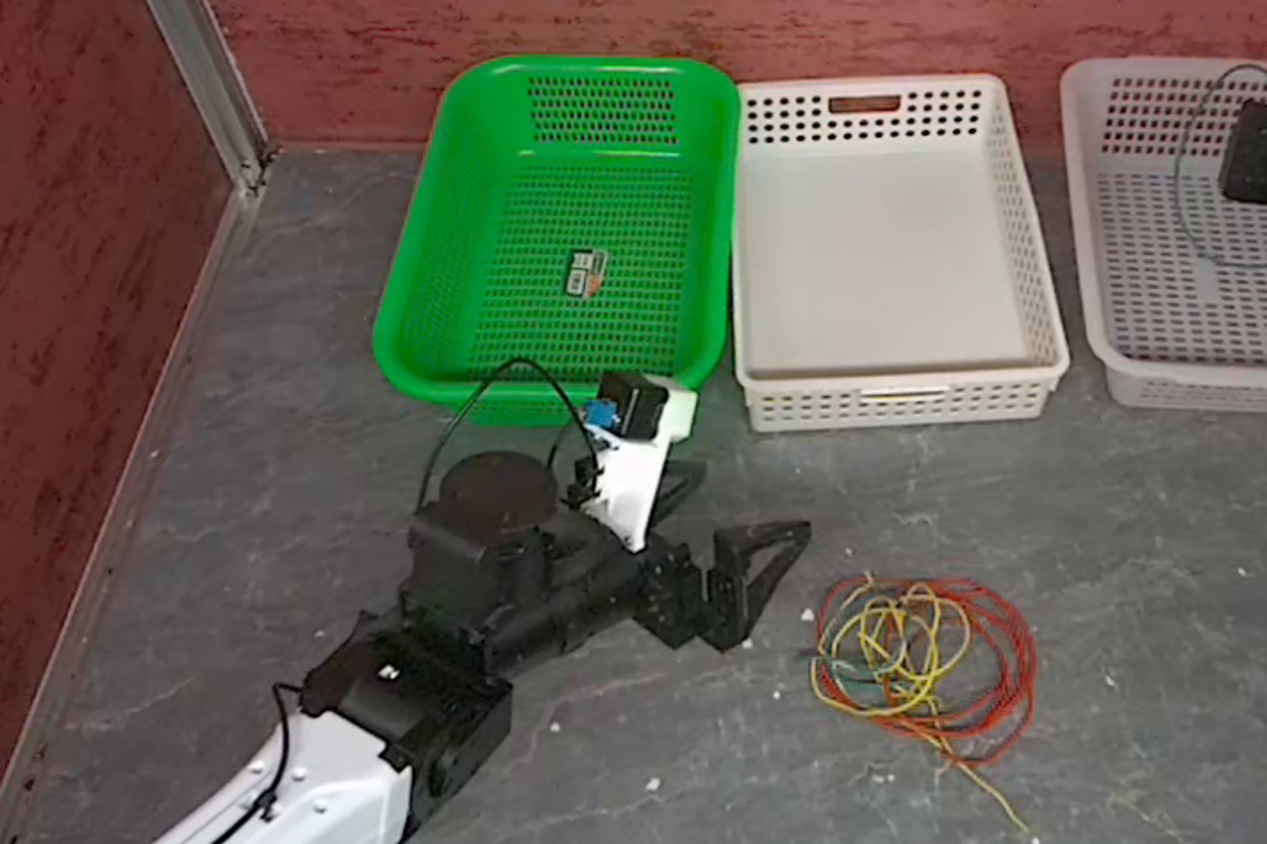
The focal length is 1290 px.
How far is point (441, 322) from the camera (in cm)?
108.0
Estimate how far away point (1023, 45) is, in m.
1.184
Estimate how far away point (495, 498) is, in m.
0.627
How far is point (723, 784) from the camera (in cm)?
86.5
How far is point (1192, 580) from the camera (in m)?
0.965
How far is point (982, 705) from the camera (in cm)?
89.6
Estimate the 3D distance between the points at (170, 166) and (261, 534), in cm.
37.1
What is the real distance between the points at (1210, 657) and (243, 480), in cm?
75.0
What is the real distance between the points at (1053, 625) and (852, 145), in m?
0.502
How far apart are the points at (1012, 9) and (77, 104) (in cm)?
77.0
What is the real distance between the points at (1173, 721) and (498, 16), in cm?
80.8
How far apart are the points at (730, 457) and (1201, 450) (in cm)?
38.1
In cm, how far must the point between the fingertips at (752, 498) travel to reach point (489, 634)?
21.4
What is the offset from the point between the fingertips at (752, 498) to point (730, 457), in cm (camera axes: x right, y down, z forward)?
-2.7, 0.7, 23.2
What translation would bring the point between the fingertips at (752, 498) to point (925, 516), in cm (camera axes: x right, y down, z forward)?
12.5, 4.8, 20.0
